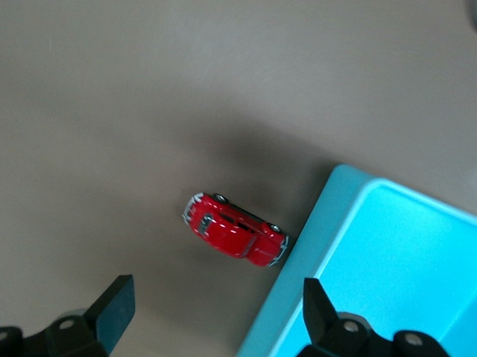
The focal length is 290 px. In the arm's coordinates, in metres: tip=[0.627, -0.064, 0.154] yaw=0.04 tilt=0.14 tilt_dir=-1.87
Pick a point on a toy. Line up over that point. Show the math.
Toy: at (234, 230)
Spot straight below the gripper: (236, 197)
Gap right in the image ≈ -0.001 m
Gap up in the image ≈ -0.024 m
Image right, in the arm's axes = (cos(yaw), sin(yaw)) = (cos(0.04), sin(0.04)) = (0.999, 0.040)
Image up, in the arm's axes = (-sin(yaw), cos(yaw)) = (-0.040, 0.999)
Move = gap right · image right + gap up · image up = -0.001 · (0.999, 0.040) + (-0.024) · (-0.040, 0.999) = (0.000, -0.024) m
Goal = tip + move = (0.627, -0.064) + (0.000, -0.024) = (0.627, -0.088) m
Distance to move = √(0.000² + (-0.024)²) = 0.024 m
Lined up before the move (within 0.02 m)? 0.024 ≥ 0.02, so no
